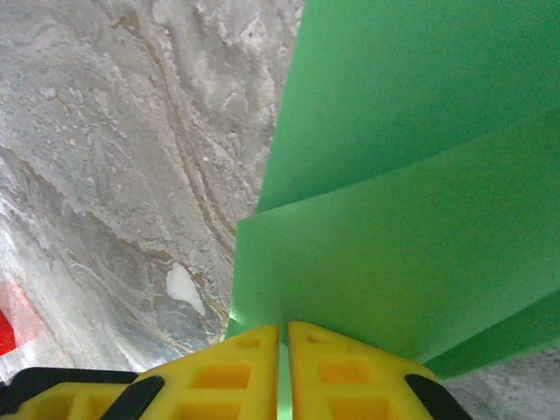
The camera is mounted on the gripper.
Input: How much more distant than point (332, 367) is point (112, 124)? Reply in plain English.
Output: Just about 2.2 inches.
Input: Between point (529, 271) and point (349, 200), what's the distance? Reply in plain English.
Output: About 1.2 inches, straight-line.
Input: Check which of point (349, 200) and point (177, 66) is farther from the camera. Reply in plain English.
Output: Point (177, 66) is further.
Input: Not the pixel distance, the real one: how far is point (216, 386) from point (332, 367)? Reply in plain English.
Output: It comes to 1.0 inches.
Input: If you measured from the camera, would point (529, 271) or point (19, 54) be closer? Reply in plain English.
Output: Point (529, 271) is closest.
